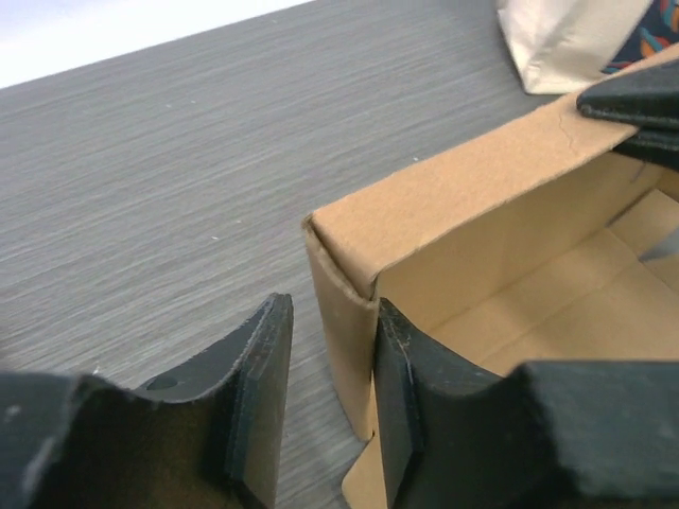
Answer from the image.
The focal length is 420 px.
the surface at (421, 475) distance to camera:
7.0 cm
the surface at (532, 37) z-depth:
34.1 cm
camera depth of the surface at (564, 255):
24.1 cm
